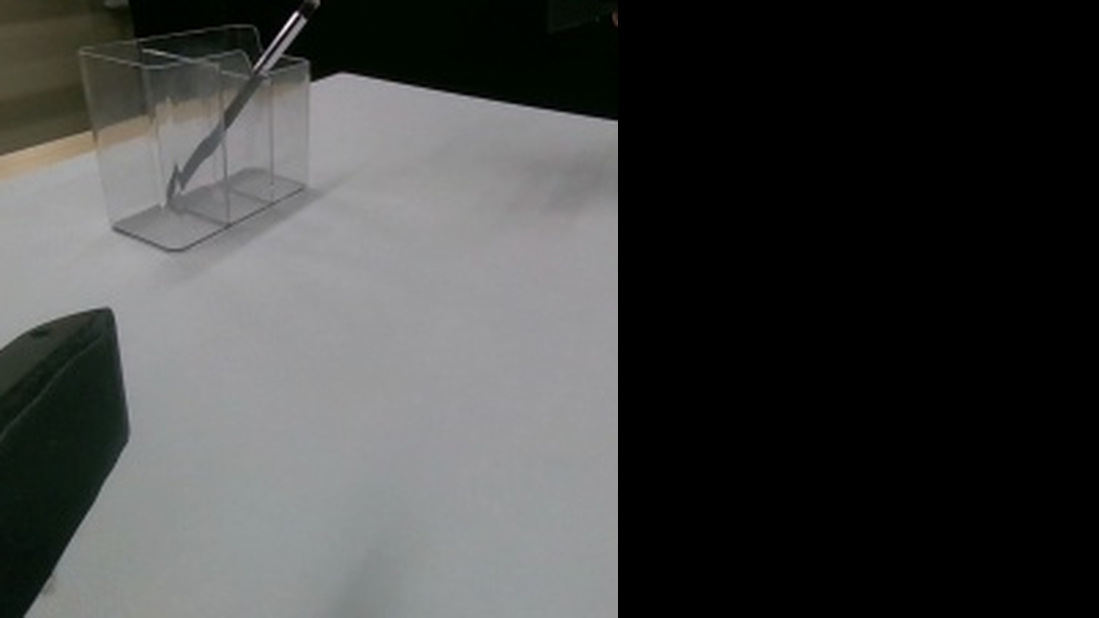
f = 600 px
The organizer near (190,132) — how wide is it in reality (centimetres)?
13.0
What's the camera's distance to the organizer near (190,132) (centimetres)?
30.6
